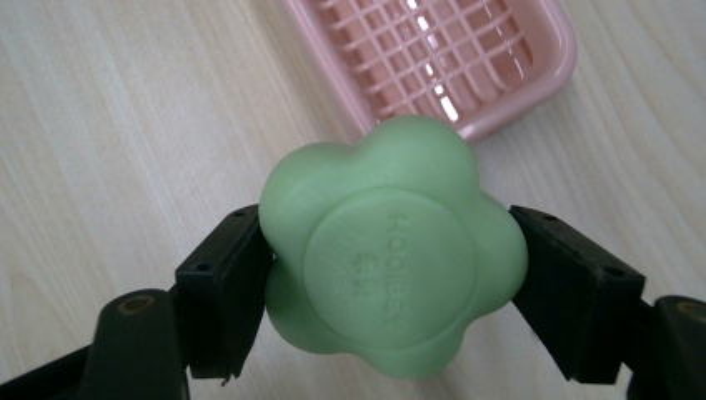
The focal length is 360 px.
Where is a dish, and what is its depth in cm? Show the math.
Position in the image: (465, 57)
Edge pixels: (325, 70), (571, 70)
Apparent size = 571 − 325 = 246 px
Physical size ≈ 8.6 cm
Depth = focal length × physical size ÷ apparent size = 360 × 8.6 ÷ 246 = 12.6 cm
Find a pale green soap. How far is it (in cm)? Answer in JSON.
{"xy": [392, 257], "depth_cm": 7.0}
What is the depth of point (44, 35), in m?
0.162
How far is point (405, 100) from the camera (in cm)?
14.1
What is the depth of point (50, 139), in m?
0.161
